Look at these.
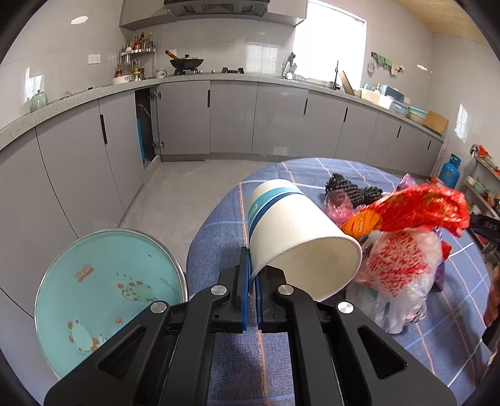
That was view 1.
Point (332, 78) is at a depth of 69.3 inches.
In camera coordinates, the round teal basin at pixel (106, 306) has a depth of 9.1 inches.
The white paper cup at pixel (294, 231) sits 3.8 inches from the camera.
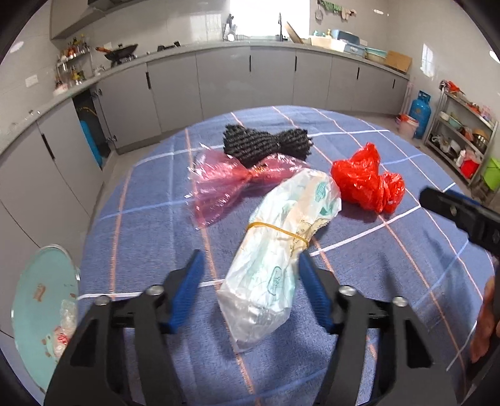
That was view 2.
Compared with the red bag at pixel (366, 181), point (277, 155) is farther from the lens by 2.0 inches.
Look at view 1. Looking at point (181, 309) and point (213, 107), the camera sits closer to point (181, 309).
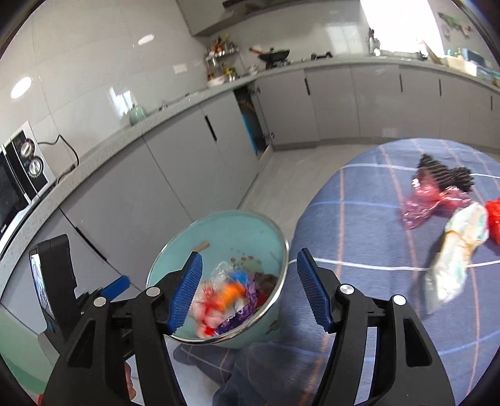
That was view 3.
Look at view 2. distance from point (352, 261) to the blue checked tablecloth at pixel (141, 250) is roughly 7.3 inches
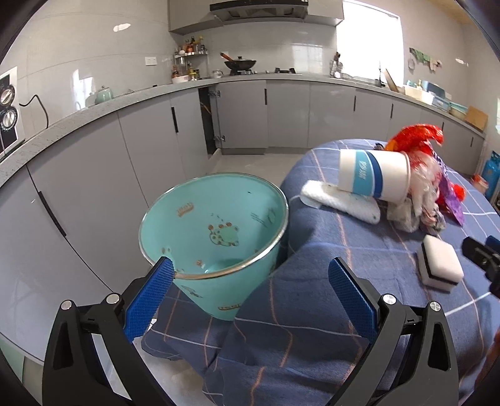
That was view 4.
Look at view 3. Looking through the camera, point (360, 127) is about 52.9 inches away.
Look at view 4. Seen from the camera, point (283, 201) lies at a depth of 10.5 inches.
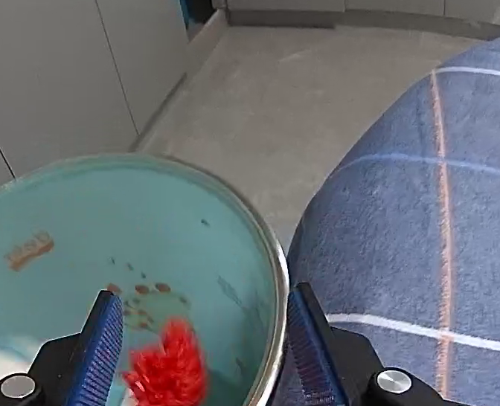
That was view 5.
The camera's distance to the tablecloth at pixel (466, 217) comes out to 7.2 inches.
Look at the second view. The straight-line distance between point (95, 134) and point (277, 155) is 69.3 inches.
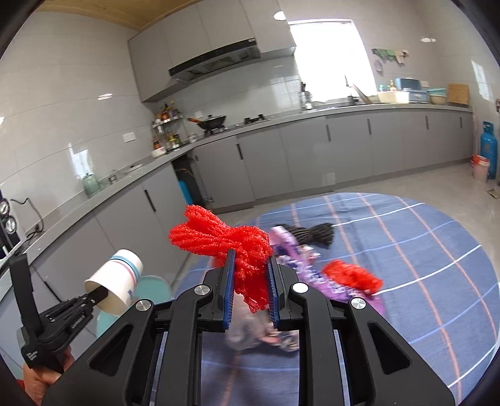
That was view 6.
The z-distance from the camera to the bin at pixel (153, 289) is 16.2 inches.
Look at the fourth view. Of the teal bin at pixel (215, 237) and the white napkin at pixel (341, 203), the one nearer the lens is the white napkin.
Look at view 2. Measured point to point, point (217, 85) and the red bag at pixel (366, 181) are 60.8 inches apart.
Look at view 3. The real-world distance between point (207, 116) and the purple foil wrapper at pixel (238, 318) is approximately 36.8 inches.
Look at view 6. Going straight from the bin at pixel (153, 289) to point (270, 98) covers 83.6 inches.
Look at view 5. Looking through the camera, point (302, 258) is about 7.6 inches away.
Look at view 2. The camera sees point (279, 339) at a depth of 4.2 inches.
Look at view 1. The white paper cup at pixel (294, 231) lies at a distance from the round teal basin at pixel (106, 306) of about 13.7 inches.
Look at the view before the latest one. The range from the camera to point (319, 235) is 7.7 inches.
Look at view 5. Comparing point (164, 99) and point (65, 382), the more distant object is point (164, 99).
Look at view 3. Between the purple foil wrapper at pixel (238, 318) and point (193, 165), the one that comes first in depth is the purple foil wrapper at pixel (238, 318).
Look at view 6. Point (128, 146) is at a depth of 61.2 inches.
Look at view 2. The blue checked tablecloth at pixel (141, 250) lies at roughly 5.8 inches from the camera.
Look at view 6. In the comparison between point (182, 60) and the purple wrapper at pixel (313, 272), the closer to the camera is the purple wrapper at pixel (313, 272).
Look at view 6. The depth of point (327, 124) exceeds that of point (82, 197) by 18.0 inches.
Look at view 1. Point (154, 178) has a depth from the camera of 55.8 inches.
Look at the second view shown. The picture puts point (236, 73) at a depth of 50.7 inches.
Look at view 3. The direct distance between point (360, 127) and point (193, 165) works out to 54.9 inches.
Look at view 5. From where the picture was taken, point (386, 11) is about 60.6 inches away.
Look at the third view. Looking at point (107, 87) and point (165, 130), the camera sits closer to point (165, 130).
